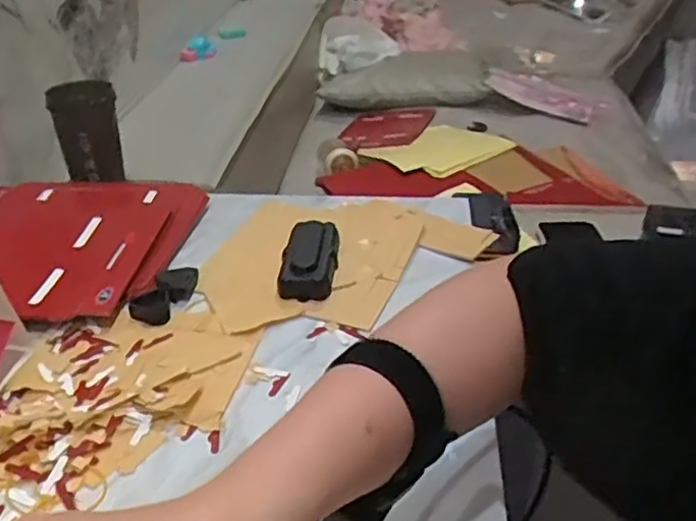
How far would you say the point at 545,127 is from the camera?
1.579 m

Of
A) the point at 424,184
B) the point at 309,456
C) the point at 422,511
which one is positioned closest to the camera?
the point at 309,456

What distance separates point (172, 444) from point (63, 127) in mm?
520

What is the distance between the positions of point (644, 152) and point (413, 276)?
83.6cm

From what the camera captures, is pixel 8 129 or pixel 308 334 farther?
pixel 8 129

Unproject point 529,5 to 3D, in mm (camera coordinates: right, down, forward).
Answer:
(662, -934, 2498)

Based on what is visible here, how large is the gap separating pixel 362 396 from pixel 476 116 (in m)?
1.363

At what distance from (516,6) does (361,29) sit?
90.6cm

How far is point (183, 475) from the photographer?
1.533 ft

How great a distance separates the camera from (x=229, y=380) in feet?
1.740

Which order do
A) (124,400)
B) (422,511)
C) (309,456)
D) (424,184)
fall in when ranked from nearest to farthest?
(309,456) < (422,511) < (124,400) < (424,184)

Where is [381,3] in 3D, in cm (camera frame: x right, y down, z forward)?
(10.8, -83.1, 217.8)

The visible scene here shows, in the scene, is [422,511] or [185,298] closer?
[422,511]

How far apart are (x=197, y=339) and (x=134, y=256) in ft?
0.480

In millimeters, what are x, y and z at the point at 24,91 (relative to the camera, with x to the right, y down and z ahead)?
(-447, -235, 906)

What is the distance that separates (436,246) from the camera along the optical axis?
693 millimetres

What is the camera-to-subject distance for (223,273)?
645mm

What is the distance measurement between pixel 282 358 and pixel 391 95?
119.3cm

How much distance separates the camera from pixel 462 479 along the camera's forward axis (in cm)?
45.2

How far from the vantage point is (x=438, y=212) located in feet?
2.524

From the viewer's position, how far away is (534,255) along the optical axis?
1.311 feet

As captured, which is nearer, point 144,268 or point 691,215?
point 144,268

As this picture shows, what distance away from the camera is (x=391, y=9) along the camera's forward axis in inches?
85.79
